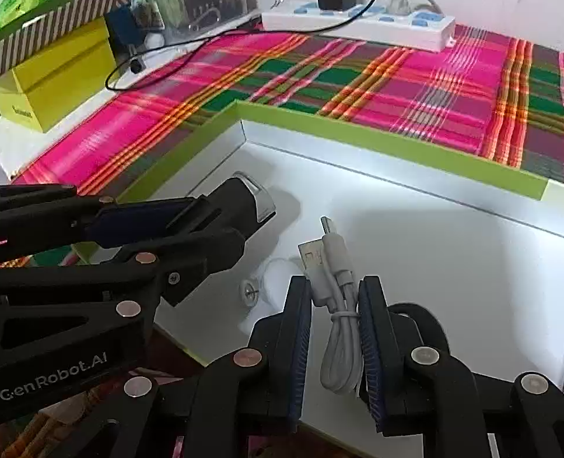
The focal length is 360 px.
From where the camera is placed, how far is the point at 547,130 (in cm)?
21.9

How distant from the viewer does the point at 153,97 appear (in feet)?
1.175

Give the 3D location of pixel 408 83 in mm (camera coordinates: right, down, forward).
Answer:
(113, -132, 291)

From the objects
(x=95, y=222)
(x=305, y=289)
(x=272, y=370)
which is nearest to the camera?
(x=272, y=370)

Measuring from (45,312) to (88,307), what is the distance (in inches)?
0.51

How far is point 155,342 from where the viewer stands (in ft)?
0.549

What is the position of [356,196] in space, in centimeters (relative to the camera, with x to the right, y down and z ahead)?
(4.4, -1.9, 20.7)

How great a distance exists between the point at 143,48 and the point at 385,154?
1.550 ft

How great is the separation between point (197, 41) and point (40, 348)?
51.5 centimetres

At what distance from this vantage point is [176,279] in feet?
0.409

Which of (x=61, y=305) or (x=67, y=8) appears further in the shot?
(x=67, y=8)

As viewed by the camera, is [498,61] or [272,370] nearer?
[272,370]

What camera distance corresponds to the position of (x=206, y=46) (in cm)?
44.8

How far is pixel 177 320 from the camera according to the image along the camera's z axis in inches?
6.83

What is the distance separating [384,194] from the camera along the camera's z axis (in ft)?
0.665

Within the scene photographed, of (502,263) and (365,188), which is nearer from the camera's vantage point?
(502,263)

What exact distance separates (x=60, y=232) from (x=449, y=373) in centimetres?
15.2

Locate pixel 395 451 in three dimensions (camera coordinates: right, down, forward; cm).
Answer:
(4.1, 8.9, 11.6)

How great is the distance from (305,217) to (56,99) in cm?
38.3

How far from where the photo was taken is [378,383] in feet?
0.248

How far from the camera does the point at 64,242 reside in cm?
13.9

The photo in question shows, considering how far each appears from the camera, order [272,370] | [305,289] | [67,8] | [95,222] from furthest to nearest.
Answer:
[67,8] > [95,222] > [305,289] > [272,370]

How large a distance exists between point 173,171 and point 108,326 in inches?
5.87
